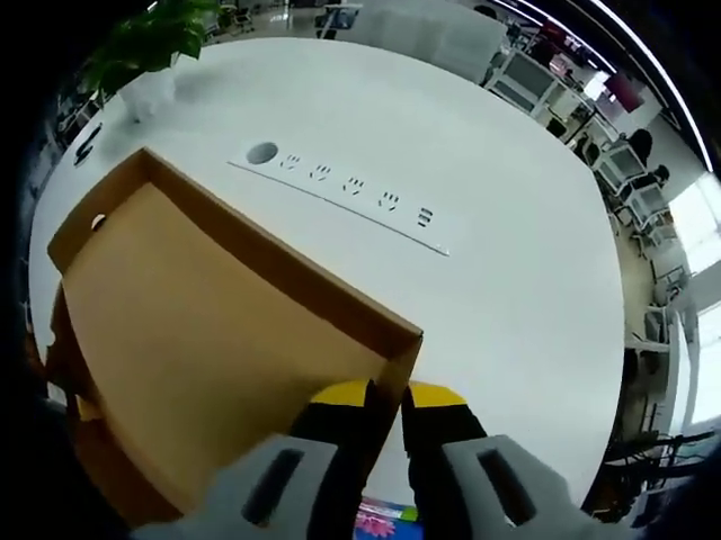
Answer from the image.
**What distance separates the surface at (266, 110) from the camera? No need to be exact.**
27 centimeters.

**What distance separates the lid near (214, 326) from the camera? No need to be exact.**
12 centimeters.

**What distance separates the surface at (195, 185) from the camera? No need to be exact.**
11 centimeters.

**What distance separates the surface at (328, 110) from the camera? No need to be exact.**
29 centimeters.

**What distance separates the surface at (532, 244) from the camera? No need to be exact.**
27 centimeters.

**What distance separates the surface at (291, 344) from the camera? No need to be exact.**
13 centimeters.

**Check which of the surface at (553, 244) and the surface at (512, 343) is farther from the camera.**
The surface at (553, 244).

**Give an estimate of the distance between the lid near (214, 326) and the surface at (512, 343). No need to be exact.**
27 centimeters.

